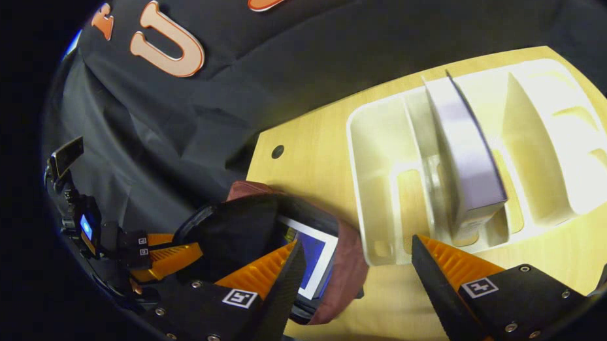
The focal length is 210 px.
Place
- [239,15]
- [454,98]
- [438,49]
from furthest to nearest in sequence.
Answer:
[438,49]
[239,15]
[454,98]

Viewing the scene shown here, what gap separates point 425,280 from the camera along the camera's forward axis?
96mm

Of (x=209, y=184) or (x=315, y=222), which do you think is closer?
(x=315, y=222)

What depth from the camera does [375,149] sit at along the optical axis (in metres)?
0.328

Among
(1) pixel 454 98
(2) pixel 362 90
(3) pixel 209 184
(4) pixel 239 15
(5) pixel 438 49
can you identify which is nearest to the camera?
(1) pixel 454 98

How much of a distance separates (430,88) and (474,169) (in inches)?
4.04

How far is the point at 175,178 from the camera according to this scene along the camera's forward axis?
2.403 feet

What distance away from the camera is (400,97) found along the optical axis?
0.238 metres

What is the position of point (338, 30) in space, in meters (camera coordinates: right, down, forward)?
(0.054, -0.325, 0.340)

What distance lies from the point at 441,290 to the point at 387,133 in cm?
28.3

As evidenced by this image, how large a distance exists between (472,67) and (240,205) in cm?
65.9

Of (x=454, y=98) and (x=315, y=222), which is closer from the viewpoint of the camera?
(x=454, y=98)

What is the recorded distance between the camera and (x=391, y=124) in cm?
28.7

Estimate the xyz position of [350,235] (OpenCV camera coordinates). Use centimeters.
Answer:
(7.6, 12.8, 34.2)

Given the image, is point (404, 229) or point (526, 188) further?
point (404, 229)

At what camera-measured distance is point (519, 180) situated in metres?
0.204

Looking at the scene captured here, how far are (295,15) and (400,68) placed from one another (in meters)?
0.314

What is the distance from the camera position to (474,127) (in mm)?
120

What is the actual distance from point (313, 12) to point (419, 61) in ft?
1.001

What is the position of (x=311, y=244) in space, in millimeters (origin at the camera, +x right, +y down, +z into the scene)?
(11, 160, 379)

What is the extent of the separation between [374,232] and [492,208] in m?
0.172

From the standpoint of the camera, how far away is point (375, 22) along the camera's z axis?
305mm

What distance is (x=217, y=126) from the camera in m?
0.741
